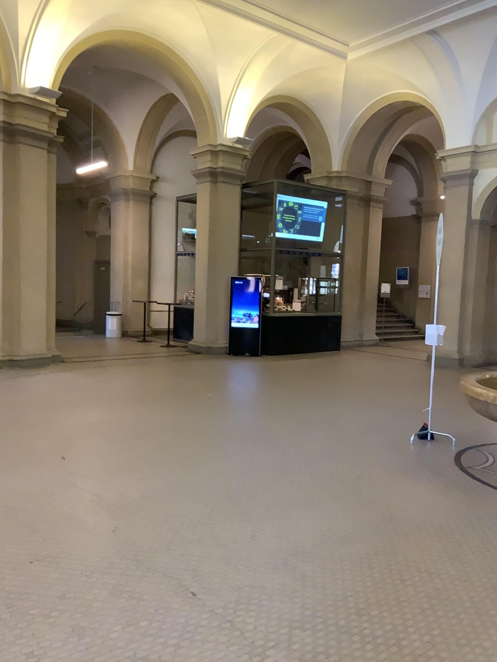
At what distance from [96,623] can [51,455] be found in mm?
2548

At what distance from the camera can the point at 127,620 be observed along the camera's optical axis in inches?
103

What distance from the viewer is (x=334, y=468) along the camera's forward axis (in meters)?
4.92

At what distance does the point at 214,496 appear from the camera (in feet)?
13.7

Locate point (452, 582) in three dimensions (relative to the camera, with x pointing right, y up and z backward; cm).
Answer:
(115, -145, -310)

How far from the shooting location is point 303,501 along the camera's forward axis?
164 inches

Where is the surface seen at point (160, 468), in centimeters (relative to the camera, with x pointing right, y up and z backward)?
(-75, -124, -474)

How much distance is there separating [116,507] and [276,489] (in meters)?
1.26

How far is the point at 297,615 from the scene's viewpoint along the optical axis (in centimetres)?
271

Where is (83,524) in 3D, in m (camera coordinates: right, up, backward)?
(-1.08, -1.32, -3.61)

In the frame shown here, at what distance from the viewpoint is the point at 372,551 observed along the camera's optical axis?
11.2ft

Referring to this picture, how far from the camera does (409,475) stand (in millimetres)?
4777

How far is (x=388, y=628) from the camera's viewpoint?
2.64m

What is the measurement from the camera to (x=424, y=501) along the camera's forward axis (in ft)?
13.9
